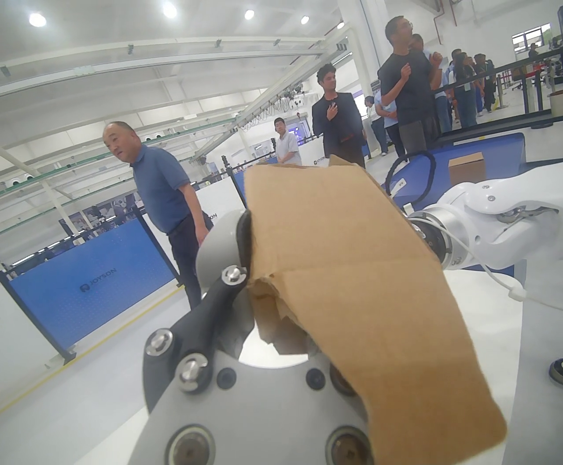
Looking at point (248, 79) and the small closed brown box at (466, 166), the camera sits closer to the small closed brown box at (466, 166).
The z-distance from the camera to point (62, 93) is three hundred two centimetres.
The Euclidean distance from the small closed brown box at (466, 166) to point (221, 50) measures five hundred thirty-two centimetres.
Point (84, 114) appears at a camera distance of three hundred thirty-nine centimetres.
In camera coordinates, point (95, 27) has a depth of two hundred forty-five centimetres.
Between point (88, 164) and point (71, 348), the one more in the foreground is point (71, 348).
